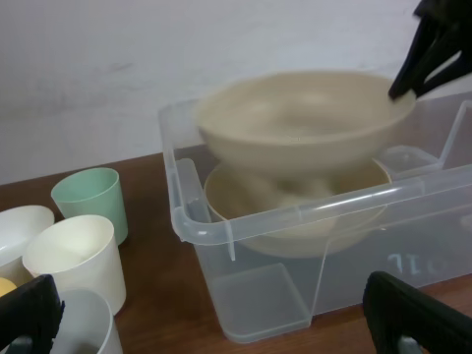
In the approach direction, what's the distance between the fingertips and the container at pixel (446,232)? 13.4 cm.
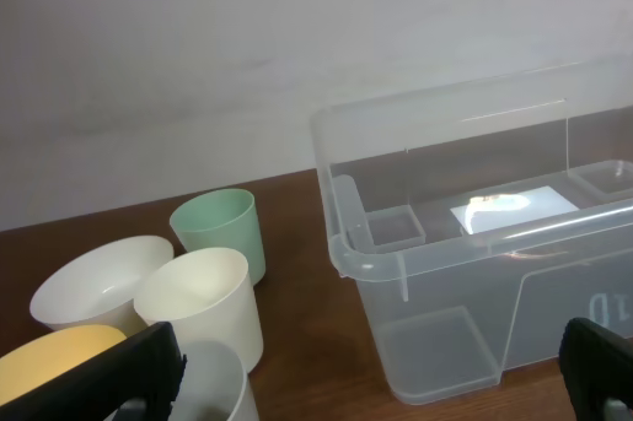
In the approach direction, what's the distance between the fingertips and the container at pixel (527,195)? 34.5 cm.
